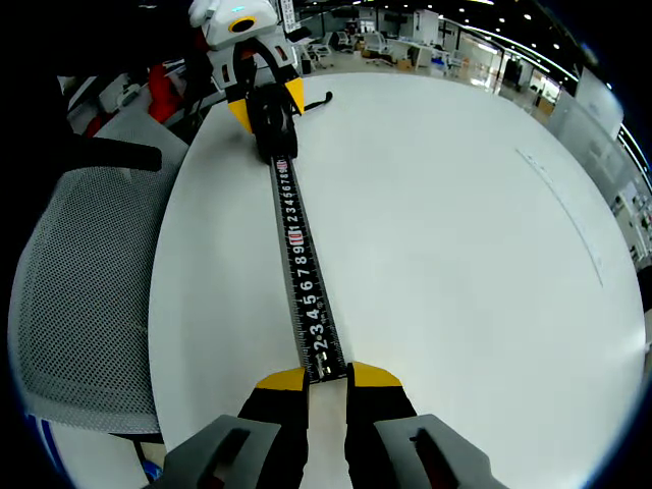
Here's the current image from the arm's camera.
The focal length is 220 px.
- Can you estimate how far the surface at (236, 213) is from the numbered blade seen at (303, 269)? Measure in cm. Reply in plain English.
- Somewhere around 9.1 centimeters.
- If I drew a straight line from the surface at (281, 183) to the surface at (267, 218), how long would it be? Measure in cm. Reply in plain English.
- Close to 4.1 centimeters.
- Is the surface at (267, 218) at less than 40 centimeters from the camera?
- yes
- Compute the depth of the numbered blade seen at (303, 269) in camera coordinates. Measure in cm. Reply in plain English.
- Somewhere near 15.1 centimeters.
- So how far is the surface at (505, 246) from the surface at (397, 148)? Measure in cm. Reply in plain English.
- I'd say 15.4 centimeters.
